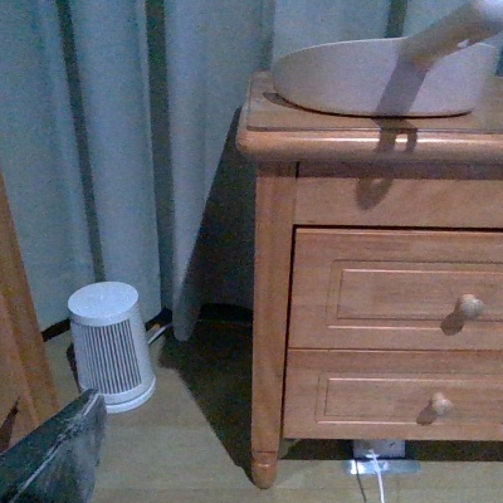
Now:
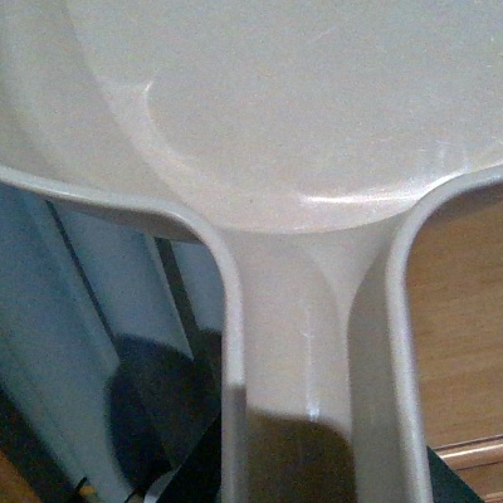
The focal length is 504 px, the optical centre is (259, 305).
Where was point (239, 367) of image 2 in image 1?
moved
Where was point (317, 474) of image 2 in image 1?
moved
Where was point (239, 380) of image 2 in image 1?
moved
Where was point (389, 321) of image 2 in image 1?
out of view
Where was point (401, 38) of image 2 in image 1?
out of view
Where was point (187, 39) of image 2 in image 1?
out of view
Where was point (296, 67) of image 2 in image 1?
out of view
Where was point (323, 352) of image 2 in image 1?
out of view
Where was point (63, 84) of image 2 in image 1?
out of view
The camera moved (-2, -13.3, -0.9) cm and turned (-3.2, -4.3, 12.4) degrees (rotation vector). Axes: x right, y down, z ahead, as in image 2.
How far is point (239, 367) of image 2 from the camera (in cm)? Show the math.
In image 1: it moved, so can't triangulate
Estimated depth ≈ 7.4 cm
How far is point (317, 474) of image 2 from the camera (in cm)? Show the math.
In image 1: it moved, so can't triangulate
Estimated depth ≈ 8.4 cm
